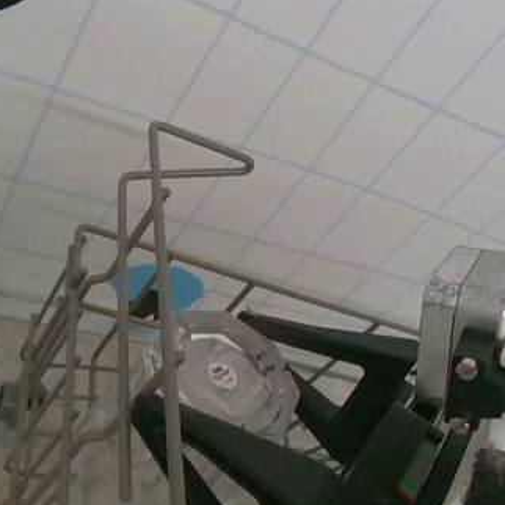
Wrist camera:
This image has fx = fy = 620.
the dish rack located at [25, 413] left/right from fingers = 9.6 cm to the left
lateral move to align with the round sticker = 2.1 cm to the right
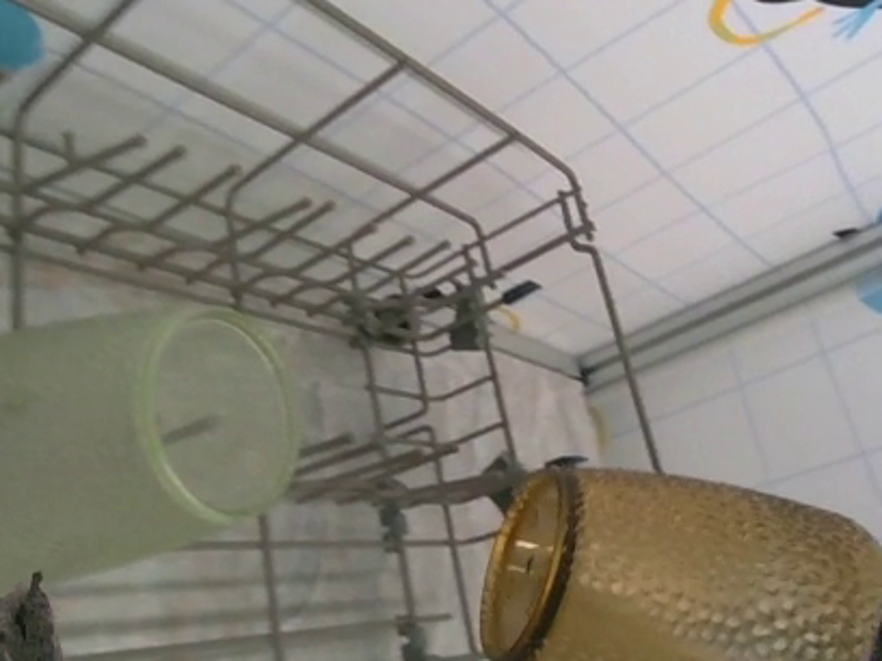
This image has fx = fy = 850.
the dish rack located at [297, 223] left/right from fingers = 9.5 cm to the left
lateral move to align with the amber cup = 4.9 cm to the right
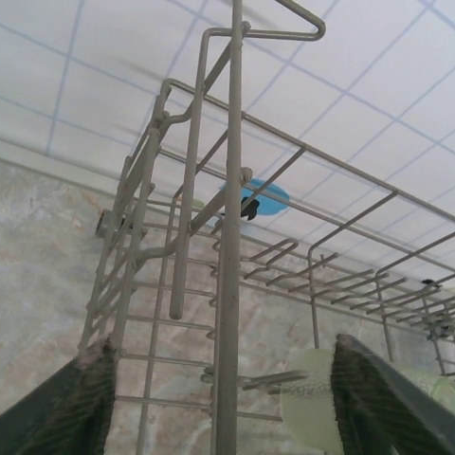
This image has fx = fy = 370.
the dish rack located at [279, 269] left/right from fingers = 6.6 cm to the right
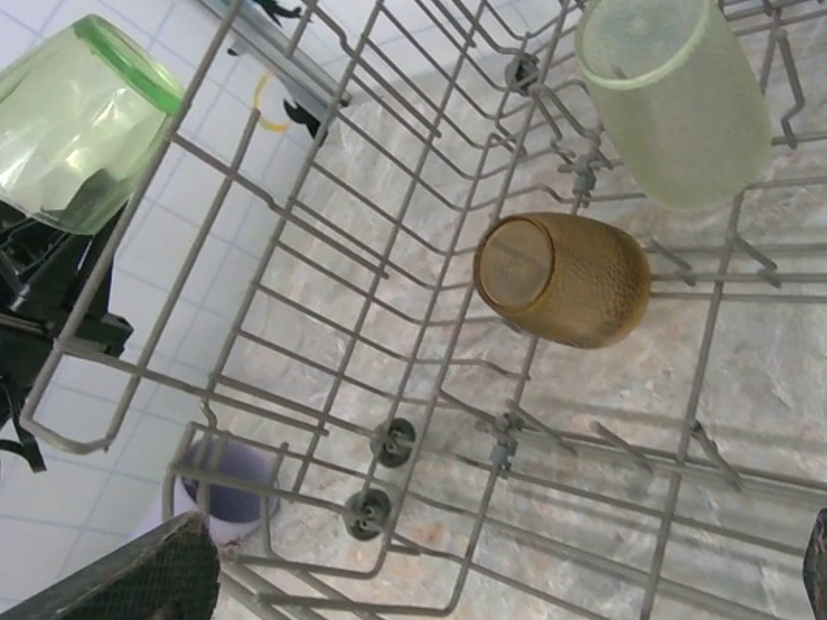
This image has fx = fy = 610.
the amber cup left/right from fingers = 2.6 cm to the right
